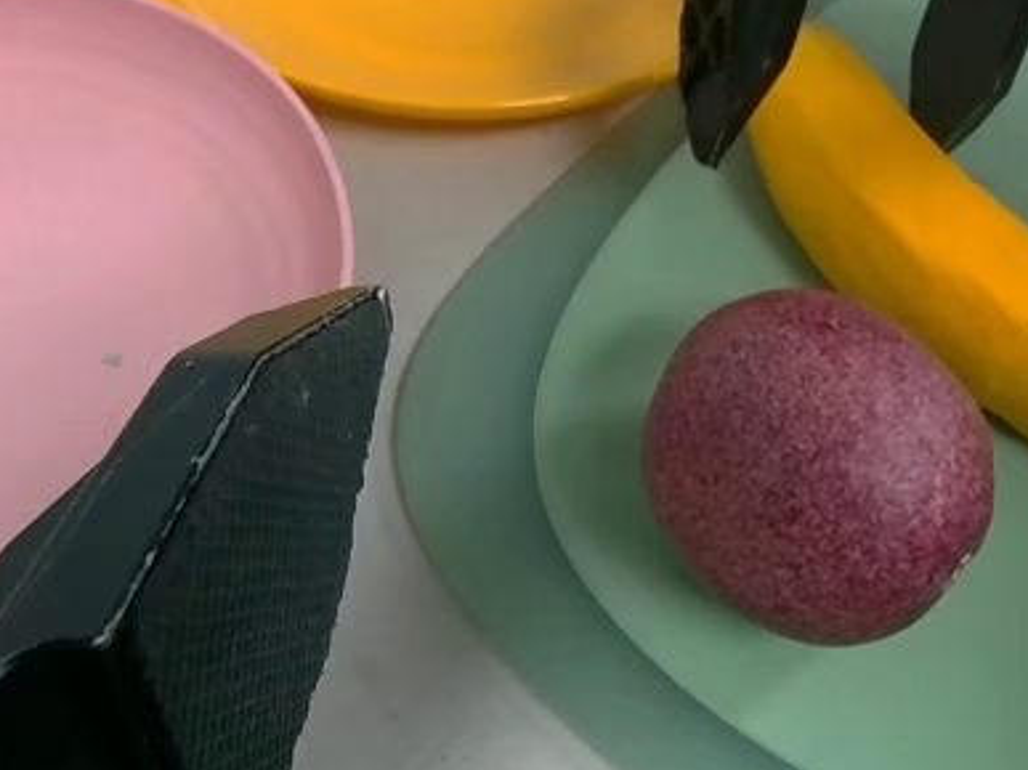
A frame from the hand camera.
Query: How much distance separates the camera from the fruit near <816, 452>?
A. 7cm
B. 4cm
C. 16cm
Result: C
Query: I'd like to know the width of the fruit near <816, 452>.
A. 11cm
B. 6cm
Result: B
